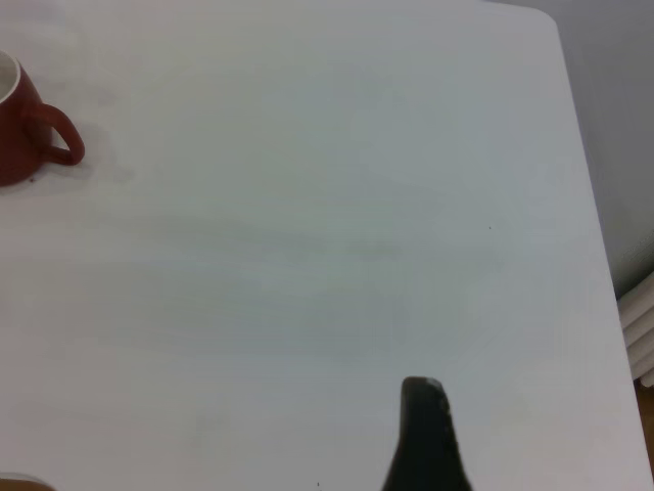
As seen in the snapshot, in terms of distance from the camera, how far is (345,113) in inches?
24.31

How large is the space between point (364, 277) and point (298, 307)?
63 mm

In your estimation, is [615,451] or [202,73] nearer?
[615,451]

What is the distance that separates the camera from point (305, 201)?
56.0cm

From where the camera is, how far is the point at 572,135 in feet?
2.08

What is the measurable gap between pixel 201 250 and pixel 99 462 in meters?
0.18

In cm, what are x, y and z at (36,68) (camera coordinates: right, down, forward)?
(-27.5, -17.6, 60.5)

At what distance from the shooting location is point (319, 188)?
0.57 m

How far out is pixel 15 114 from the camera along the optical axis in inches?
18.77

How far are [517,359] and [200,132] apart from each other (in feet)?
1.14

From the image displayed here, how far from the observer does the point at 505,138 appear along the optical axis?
62.2 centimetres

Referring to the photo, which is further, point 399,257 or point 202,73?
point 202,73

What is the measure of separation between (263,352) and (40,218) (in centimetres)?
22.0

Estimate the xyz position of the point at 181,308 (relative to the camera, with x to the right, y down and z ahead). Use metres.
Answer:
(-0.111, 0.046, 0.495)

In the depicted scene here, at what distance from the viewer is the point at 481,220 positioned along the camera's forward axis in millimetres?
569

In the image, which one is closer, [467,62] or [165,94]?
[165,94]

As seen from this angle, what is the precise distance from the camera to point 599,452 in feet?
1.55
